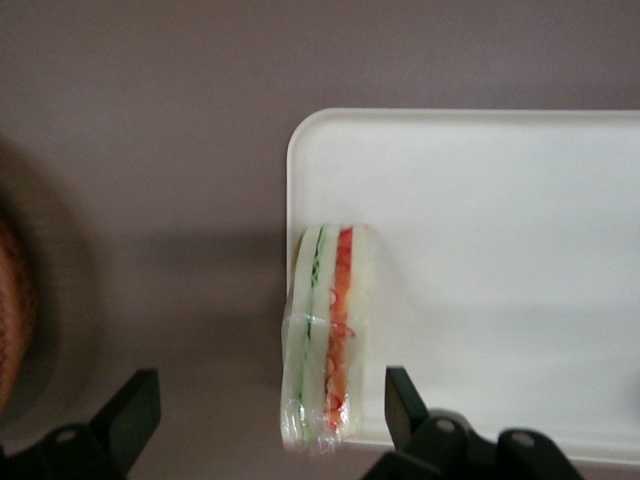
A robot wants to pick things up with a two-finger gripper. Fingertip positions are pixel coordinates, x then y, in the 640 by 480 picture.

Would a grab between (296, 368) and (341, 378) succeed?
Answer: No

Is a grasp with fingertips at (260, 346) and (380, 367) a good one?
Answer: Yes

